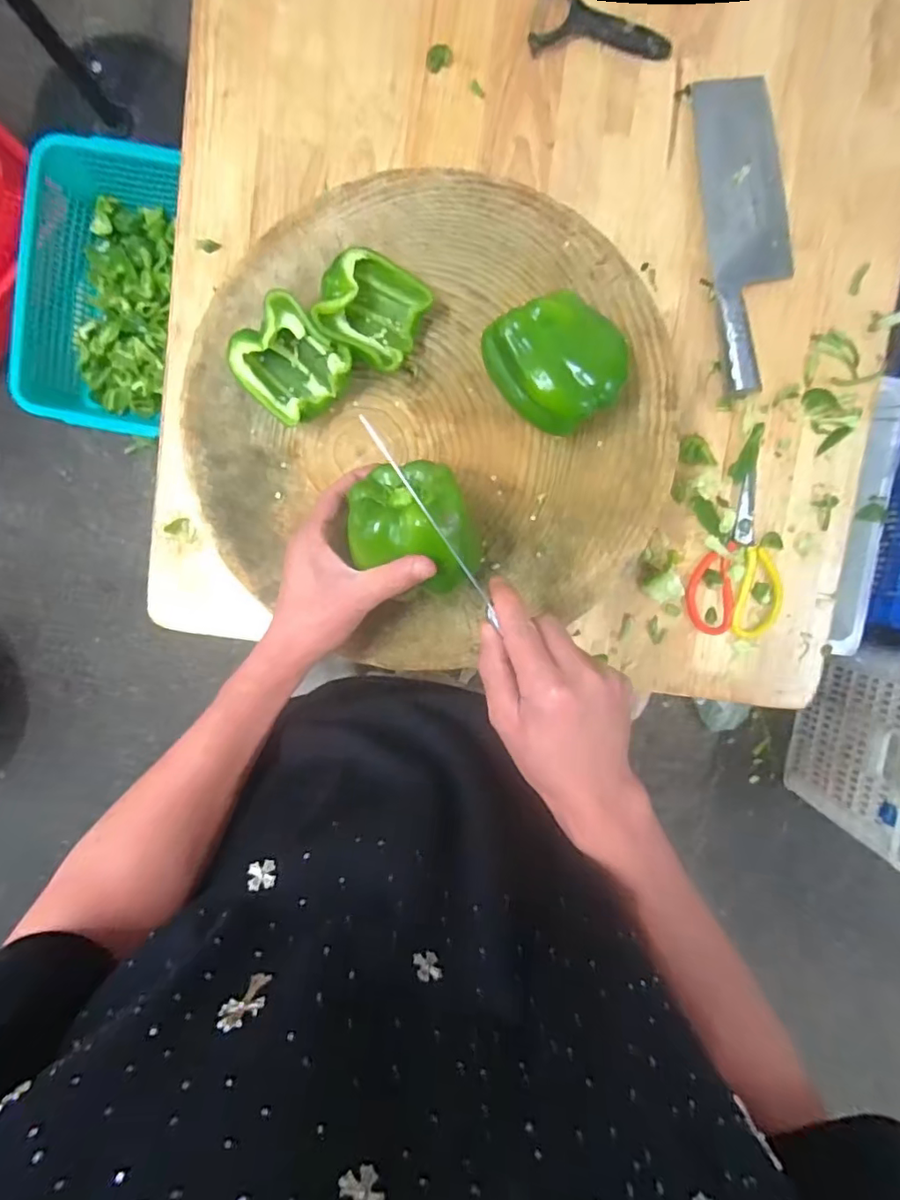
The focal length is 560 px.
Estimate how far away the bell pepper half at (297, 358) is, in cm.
45.1
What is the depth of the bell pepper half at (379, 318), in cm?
44.7
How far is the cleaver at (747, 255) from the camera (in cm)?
58.4
